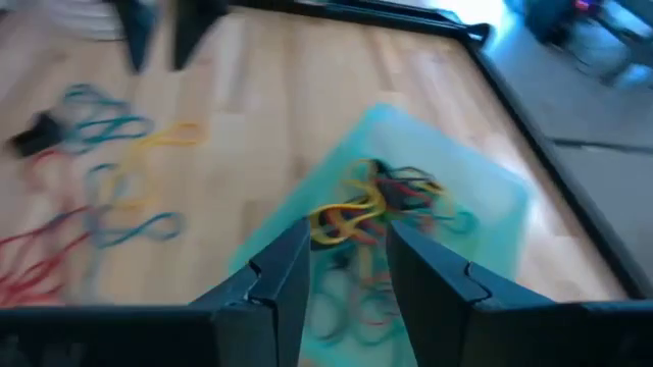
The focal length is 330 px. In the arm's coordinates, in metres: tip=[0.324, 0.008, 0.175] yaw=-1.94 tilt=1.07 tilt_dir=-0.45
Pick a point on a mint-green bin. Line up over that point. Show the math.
Mint-green bin: pixel (391, 138)
Spot straight below the gripper: (302, 363)
Offset right in the image ≈ 0.104 m
Offset up in the image ≈ 0.269 m
Image right, in the arm's axes = (cos(yaw), sin(yaw)) = (cos(-1.94), sin(-1.94)) = (-0.361, -0.933)
Image up, in the arm's axes = (-sin(yaw), cos(yaw)) = (0.933, -0.361)
Move = offset right · image right + offset up · image up = 0.104 · (-0.361, -0.933) + 0.269 · (0.933, -0.361) = (0.213, -0.194) m
Goal = tip + move = (0.324, 0.008) + (0.213, -0.194) = (0.537, -0.186) m
Distance to move = √(0.213² + (-0.194)²) = 0.288 m
Lined up already (within 0.02 m)? 0.288 ≥ 0.02, so no
